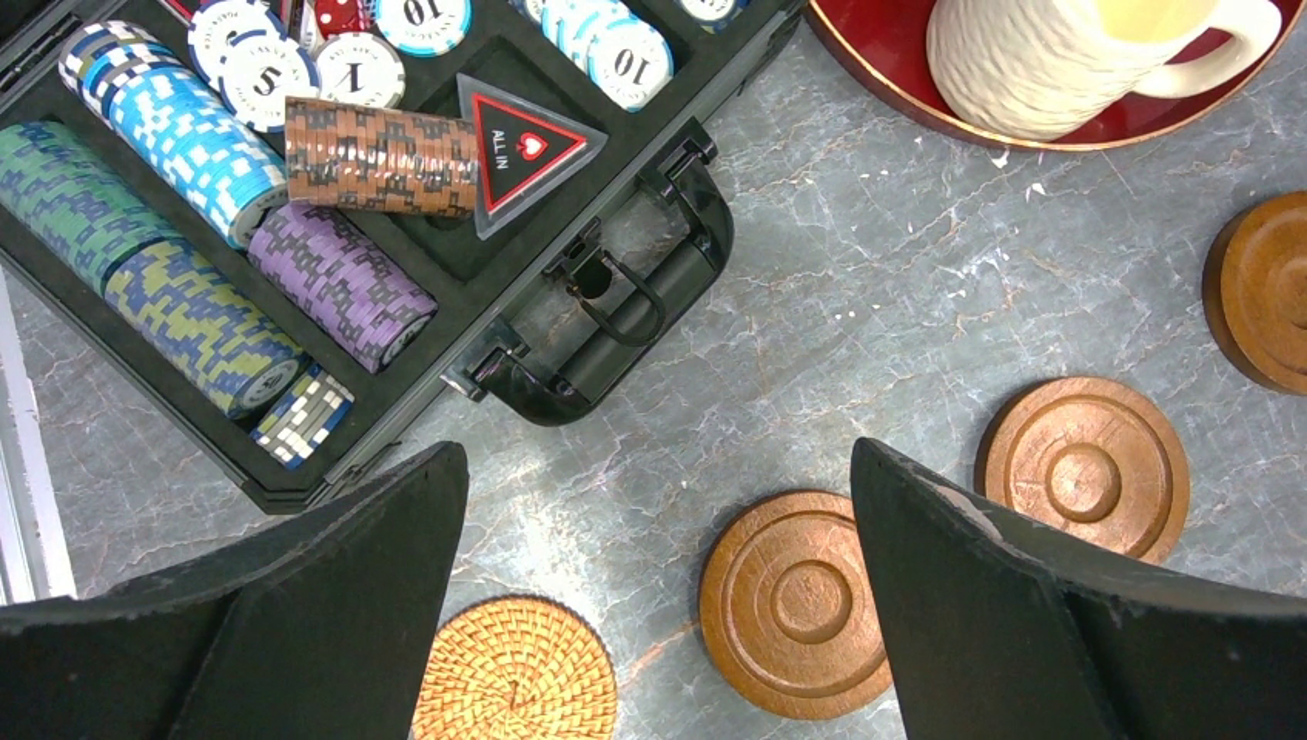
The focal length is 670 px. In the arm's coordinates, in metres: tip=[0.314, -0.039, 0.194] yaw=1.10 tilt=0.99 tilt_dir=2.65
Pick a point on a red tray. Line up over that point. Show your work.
Red tray: pixel (868, 30)
Where the gripper would land: (643, 447)
Gap right in the image ≈ 0.118 m
Gap up in the image ≈ 0.217 m
Image right, in the arm's axes = (cos(yaw), sin(yaw)) = (cos(1.10), sin(1.10)) = (0.454, 0.891)
Image up, in the arm's axes = (-sin(yaw), cos(yaw)) = (-0.891, 0.454)
Move = gap right × image right + gap up × image up = 0.118 × (0.454, 0.891) + 0.217 × (-0.891, 0.454) = (-0.140, 0.204) m
Goal = tip + move = (0.314, -0.039) + (-0.140, 0.204) = (0.174, 0.165) m
Length of the move = √((-0.140)² + 0.204²) = 0.247 m
Already lined up (within 0.02 m)? 0.247 ≥ 0.02, so no
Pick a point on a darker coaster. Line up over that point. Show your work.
Darker coaster: pixel (1255, 276)
Where the gripper would land: (643, 447)
Gap right in the image ≈ 0.324 m
Gap up in the image ≈ 0.087 m
Image right, in the arm's axes = (cos(yaw), sin(yaw)) = (cos(1.10), sin(1.10)) = (0.454, 0.891)
Image up, in the arm's axes = (-sin(yaw), cos(yaw)) = (-0.891, 0.454)
Move = gap right × image right + gap up × image up = 0.324 × (0.454, 0.891) + 0.087 × (-0.891, 0.454) = (0.070, 0.328) m
Goal = tip + move = (0.314, -0.039) + (0.070, 0.328) = (0.384, 0.289) m
Length of the move = √(0.070² + 0.328²) = 0.335 m
Already lined up (within 0.02 m)? 0.335 ≥ 0.02, so no
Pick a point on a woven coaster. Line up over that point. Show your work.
Woven coaster: pixel (520, 685)
Where the gripper would land: (643, 447)
Gap right in the image ≈ -0.059 m
Gap up in the image ≈ -0.113 m
Image right, in the arm's axes = (cos(yaw), sin(yaw)) = (cos(1.10), sin(1.10)) = (0.454, 0.891)
Image up, in the arm's axes = (-sin(yaw), cos(yaw)) = (-0.891, 0.454)
Move = gap right × image right + gap up × image up = -0.059 × (0.454, 0.891) + (-0.113) × (-0.891, 0.454) = (0.074, -0.104) m
Goal = tip + move = (0.314, -0.039) + (0.074, -0.104) = (0.388, -0.143) m
Length of the move = √(0.074² + (-0.104)²) = 0.128 m
Already lined up (within 0.02 m)? 0.128 ≥ 0.02, so no
